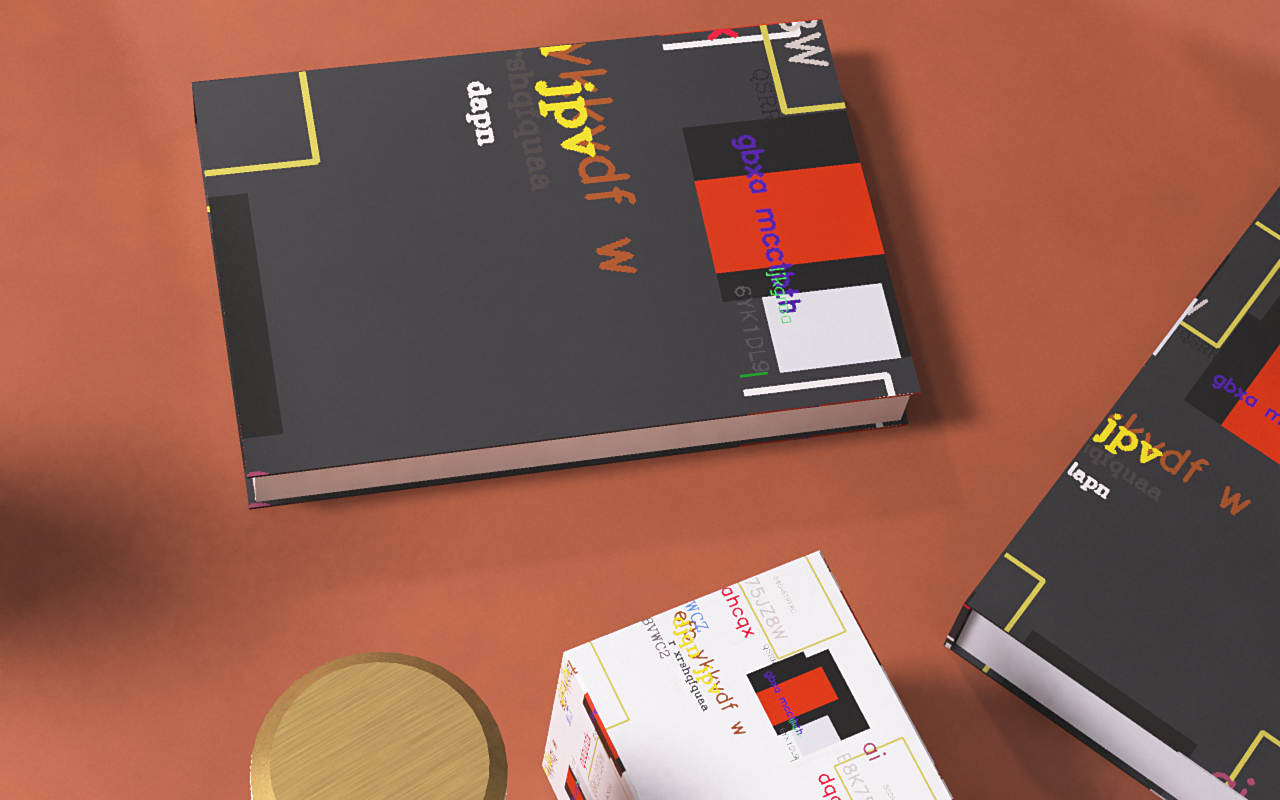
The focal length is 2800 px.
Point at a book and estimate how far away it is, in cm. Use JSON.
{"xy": [545, 260], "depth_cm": 76.7}
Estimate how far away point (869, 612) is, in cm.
74.9
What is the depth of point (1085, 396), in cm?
78.7
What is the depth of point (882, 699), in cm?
65.4
